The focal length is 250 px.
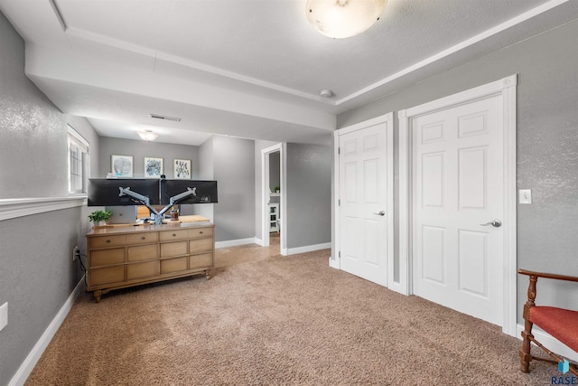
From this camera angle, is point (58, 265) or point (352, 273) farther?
point (352, 273)

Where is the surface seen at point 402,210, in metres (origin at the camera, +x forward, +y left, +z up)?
(2.75, -1.23, -0.19)

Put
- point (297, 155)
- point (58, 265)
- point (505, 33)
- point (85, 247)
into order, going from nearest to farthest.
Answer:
point (505, 33) → point (58, 265) → point (85, 247) → point (297, 155)

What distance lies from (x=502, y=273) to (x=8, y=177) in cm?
354

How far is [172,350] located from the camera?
1802mm

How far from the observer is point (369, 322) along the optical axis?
218 centimetres

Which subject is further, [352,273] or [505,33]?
[352,273]

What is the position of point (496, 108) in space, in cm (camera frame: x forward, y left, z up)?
(206, -169, 69)

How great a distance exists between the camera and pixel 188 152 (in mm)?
5996

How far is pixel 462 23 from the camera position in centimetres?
176

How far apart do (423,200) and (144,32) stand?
9.27 ft

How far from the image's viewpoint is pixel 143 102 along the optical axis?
2.47 m

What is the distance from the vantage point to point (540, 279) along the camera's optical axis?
1.82 m

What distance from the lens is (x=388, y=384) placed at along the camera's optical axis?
1.48m

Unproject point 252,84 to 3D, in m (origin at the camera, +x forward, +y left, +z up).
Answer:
(2.63, 0.38, 1.12)

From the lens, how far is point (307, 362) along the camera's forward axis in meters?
1.67

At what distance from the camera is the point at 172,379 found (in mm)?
1521

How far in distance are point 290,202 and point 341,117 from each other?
5.86 ft

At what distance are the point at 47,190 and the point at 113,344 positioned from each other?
1.41 m

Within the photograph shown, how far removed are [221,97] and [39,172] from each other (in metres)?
1.67

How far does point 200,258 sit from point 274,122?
6.39 feet

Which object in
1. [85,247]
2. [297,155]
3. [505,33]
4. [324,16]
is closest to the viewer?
[324,16]

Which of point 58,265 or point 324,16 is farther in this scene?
point 58,265
